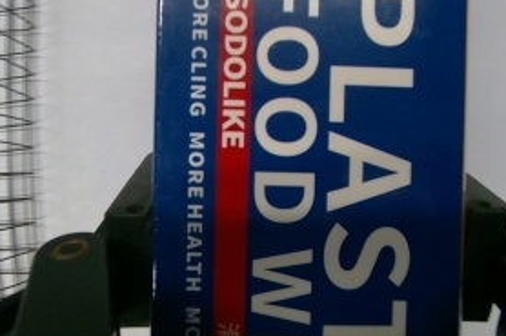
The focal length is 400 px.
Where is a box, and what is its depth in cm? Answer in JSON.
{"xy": [310, 151], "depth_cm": 5.7}
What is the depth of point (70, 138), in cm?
21.4
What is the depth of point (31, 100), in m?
0.217
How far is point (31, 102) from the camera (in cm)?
21.7
